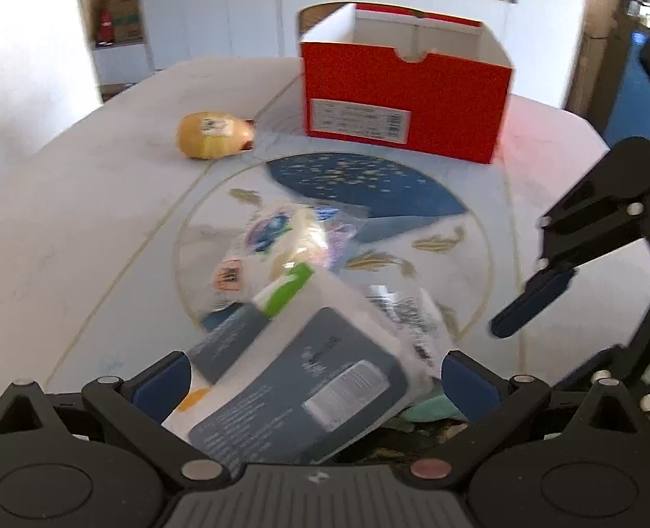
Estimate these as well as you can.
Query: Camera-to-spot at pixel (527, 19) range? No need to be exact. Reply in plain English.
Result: Estimated at 152 cm.
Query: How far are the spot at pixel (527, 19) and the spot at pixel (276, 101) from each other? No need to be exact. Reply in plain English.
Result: I get 184 cm.
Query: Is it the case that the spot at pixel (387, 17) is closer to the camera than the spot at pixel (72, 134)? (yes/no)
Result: No.
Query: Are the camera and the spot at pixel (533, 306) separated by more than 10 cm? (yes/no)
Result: Yes.
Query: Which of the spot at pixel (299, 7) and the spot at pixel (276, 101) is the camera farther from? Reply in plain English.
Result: the spot at pixel (299, 7)
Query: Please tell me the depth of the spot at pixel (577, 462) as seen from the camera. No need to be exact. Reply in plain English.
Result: That's 5 cm.
